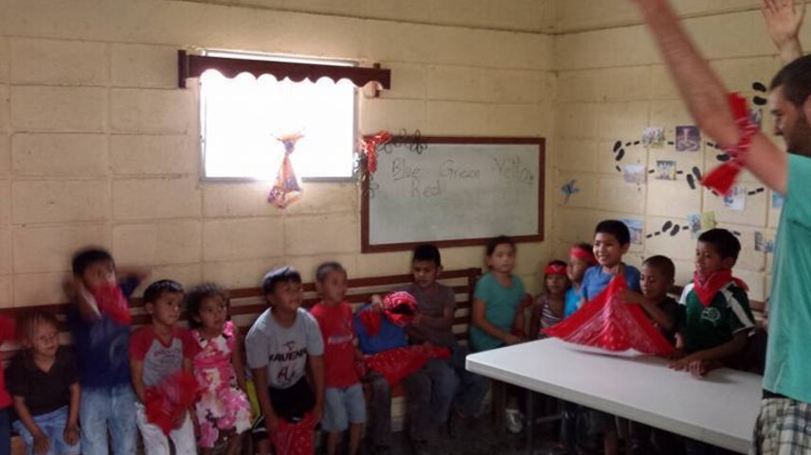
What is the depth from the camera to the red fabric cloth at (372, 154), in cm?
529.7
